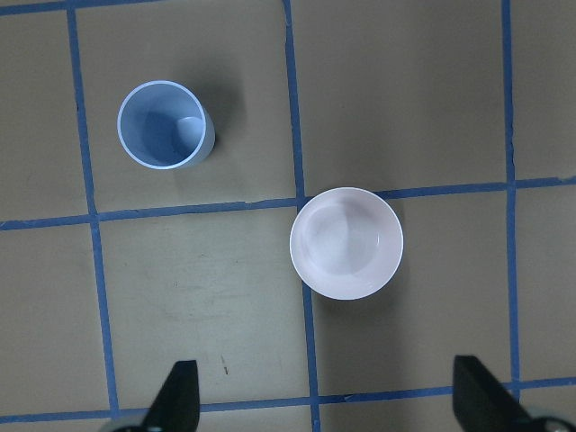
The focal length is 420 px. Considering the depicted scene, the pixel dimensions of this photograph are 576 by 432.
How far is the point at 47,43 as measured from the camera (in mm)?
462

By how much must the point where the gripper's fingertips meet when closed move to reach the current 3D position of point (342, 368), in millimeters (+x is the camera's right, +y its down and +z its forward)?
(49, 121, 333)

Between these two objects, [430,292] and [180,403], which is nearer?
[180,403]

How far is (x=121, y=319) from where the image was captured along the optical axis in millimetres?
489

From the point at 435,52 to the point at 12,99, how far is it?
18.73 inches

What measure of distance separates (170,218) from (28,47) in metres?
0.246

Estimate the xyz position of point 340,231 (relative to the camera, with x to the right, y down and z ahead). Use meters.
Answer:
(0.057, 0.016, 0.476)

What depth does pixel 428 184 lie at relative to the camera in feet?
1.555

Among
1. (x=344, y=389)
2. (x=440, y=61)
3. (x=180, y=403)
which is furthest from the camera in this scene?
(x=344, y=389)

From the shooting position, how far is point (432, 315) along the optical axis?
0.487 m

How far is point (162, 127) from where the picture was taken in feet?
1.481

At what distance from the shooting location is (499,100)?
0.466 metres

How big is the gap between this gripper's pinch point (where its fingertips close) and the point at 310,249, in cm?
31.7

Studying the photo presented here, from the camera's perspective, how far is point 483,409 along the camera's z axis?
0.400 ft

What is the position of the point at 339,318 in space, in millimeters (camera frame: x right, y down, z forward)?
(58, 118, 488)

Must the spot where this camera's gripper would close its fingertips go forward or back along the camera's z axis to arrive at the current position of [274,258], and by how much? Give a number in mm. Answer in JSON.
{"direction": "forward", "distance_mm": 322}

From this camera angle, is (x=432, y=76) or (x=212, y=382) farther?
(x=212, y=382)

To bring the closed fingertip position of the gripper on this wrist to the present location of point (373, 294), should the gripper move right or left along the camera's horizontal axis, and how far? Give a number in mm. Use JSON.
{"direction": "right", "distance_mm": 84}

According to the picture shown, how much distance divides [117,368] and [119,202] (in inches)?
7.75

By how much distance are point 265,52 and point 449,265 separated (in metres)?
0.318

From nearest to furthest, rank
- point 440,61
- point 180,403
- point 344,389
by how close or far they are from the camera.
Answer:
point 180,403
point 440,61
point 344,389

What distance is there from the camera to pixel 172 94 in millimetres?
401

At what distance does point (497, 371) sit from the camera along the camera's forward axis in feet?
1.616

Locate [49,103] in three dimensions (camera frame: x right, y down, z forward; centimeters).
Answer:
(-27.1, -12.8, 46.8)

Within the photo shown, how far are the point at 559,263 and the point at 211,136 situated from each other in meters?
0.418

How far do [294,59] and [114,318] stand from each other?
0.362 meters
